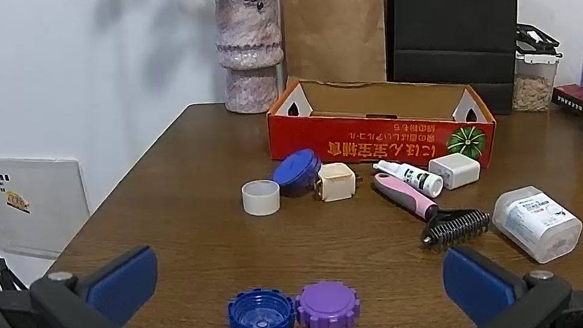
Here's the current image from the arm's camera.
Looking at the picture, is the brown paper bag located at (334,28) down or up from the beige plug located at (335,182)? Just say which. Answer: up
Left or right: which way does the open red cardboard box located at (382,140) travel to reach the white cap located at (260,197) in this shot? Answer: left
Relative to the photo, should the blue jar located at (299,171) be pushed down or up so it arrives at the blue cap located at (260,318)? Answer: down
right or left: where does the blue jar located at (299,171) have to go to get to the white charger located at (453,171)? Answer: right
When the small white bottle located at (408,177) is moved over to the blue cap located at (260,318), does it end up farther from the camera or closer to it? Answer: closer
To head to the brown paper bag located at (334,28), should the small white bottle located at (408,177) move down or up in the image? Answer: up
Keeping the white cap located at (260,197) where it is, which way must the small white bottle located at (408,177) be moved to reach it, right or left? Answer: left
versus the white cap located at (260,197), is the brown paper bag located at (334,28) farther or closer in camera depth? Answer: farther
